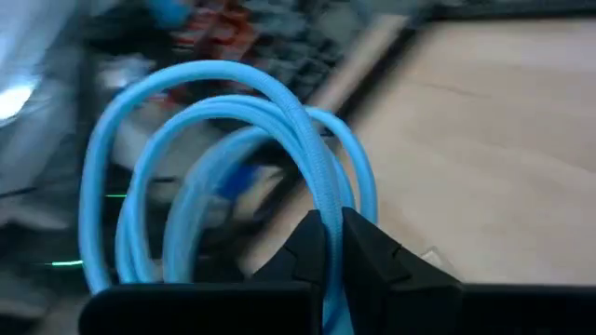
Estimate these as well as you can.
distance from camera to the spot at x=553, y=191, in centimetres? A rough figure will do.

It's about 26 centimetres away.

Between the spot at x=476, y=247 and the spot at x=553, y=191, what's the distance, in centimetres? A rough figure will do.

They're about 8 centimetres apart.

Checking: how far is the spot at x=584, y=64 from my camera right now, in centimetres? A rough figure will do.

That's 30 centimetres.

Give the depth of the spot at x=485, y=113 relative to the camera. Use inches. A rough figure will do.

Around 14 inches.

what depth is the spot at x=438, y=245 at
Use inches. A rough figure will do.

Approximately 13 inches.

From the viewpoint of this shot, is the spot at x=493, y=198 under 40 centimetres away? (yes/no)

Yes.

